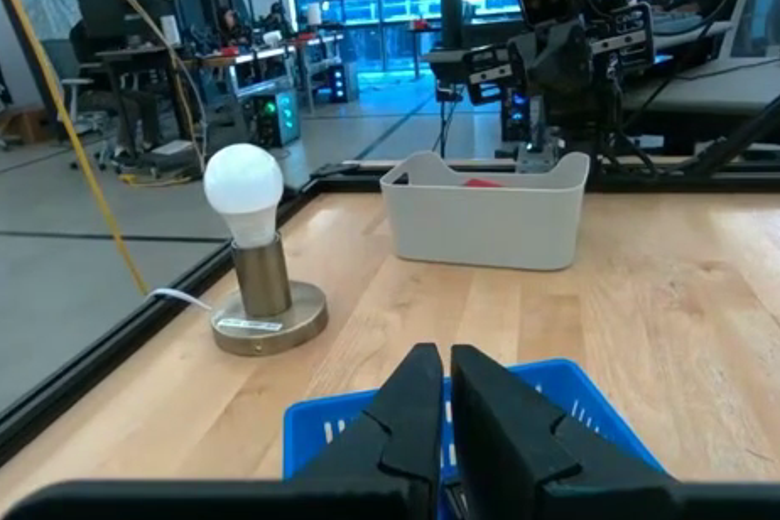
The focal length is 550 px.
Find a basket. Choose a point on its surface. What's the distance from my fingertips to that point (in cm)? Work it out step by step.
Where the fingertips would meet: pixel (441, 362), depth ~ 11.0 cm
Basket: pixel (505, 227), depth ~ 50.6 cm
Ahead = object depth - fingertip depth = 50.6 - 11.0 = 39.6 cm
Right of the fingertips ~ 9.6 cm
Down from the fingertips ~ -5.6 cm
Straight-line distance = sqrt(ahead**2 + right**2 + down**2) = sqrt(39.6**2 + 9.6**2 + (-5.6)**2) = 41.1 cm
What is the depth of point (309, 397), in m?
0.375
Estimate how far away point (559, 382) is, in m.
0.288
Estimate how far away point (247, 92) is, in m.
4.722
